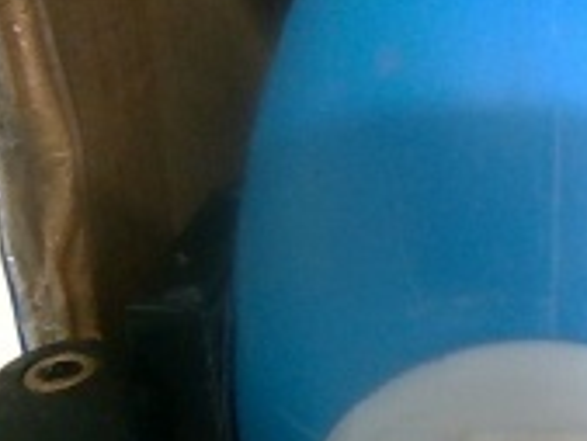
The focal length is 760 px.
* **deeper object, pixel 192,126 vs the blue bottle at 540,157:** Pixel 192,126
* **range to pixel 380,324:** 3 inches
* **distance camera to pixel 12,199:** 3 inches
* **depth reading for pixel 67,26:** 3 inches
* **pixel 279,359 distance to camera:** 3 inches
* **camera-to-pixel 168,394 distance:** 3 inches
